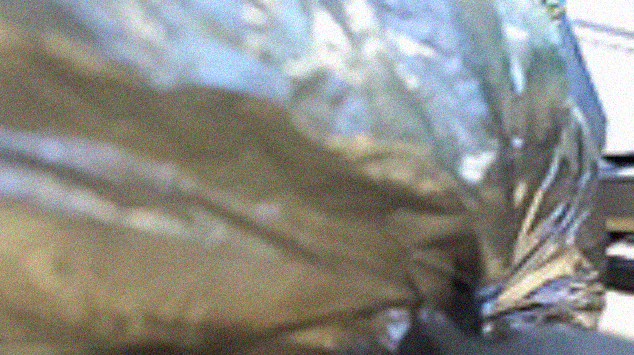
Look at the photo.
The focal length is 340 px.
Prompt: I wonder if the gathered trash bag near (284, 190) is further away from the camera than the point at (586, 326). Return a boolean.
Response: false

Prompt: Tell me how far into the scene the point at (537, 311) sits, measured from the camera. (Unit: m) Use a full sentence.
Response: The point at (537, 311) sits 0.139 m from the camera.

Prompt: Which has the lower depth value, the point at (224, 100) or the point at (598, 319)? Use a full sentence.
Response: Comparing how far the point at (224, 100) and the point at (598, 319) are from the camera, the nearer is the point at (224, 100).

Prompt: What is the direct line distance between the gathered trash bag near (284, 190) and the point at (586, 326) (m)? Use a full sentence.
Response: The 3D distance between the gathered trash bag near (284, 190) and the point at (586, 326) comes to 0.158 m.

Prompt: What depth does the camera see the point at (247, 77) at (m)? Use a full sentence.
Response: The z-distance from the camera to the point at (247, 77) is 0.070 m.

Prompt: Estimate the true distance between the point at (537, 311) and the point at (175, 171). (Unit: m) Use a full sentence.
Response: The distance from the point at (537, 311) to the point at (175, 171) is 0.149 m.

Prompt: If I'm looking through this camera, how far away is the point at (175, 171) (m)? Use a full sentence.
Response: The point at (175, 171) lies at roughly 0.067 m from the camera.

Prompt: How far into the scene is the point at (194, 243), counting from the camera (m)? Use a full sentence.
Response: The estimated depth of the point at (194, 243) from the camera is 0.069 m.

